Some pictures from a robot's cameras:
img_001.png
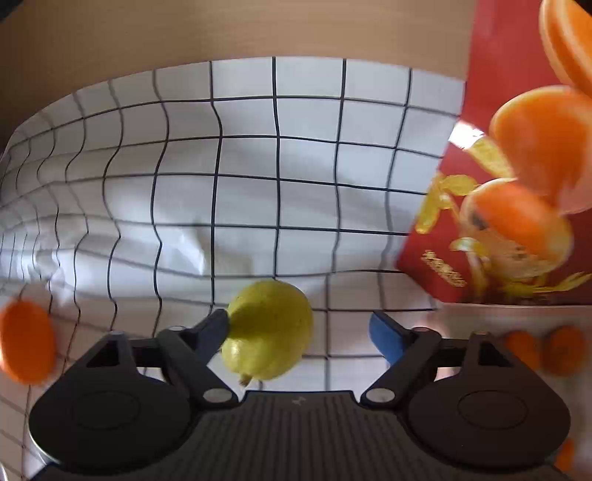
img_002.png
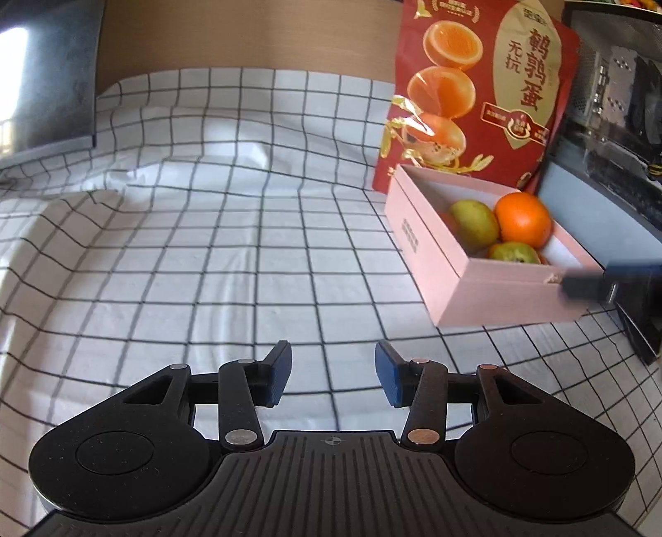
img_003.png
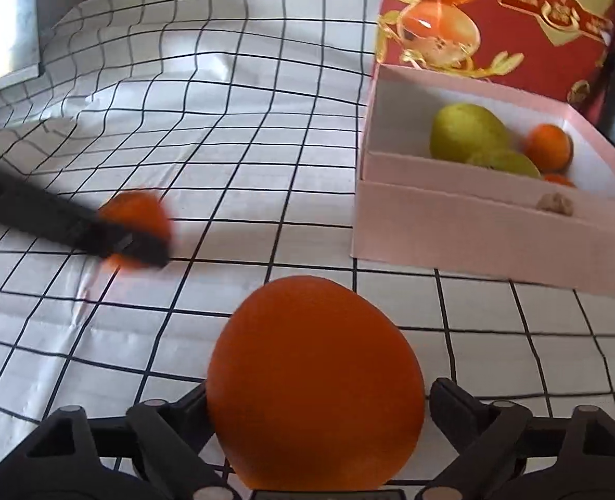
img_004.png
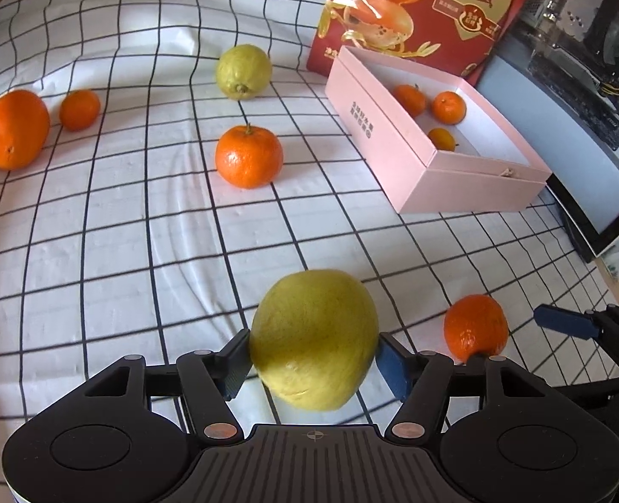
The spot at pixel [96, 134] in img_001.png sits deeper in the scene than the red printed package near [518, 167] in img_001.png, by 75 mm.
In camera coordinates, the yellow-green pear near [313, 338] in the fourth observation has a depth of 114 mm.
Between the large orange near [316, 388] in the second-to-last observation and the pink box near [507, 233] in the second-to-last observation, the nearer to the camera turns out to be the large orange.
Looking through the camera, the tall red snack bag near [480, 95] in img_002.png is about 314 mm away.
